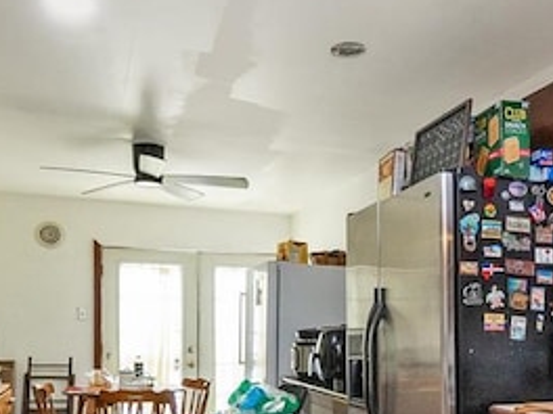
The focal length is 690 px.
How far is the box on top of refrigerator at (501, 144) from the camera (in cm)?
269.7
